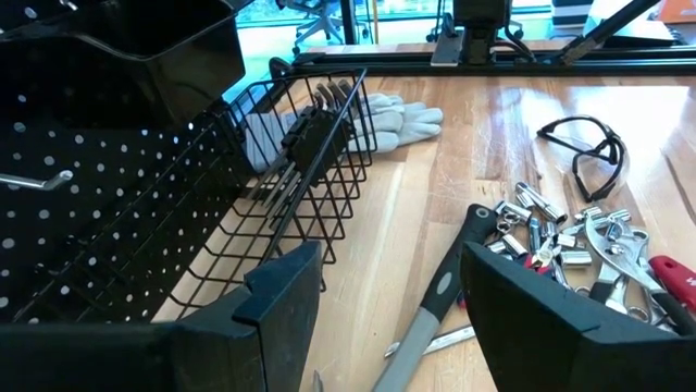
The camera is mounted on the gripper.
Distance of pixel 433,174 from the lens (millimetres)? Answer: The camera is 467 millimetres from pixel 433,174.
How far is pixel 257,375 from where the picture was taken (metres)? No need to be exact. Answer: Depth: 0.06 metres.
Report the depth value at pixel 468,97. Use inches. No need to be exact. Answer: Maybe 24 inches.
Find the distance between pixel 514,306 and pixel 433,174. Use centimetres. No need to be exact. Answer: Best guess: 40 centimetres.
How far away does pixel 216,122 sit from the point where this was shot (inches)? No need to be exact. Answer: Around 16 inches.
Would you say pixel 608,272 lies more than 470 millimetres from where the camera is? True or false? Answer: False.
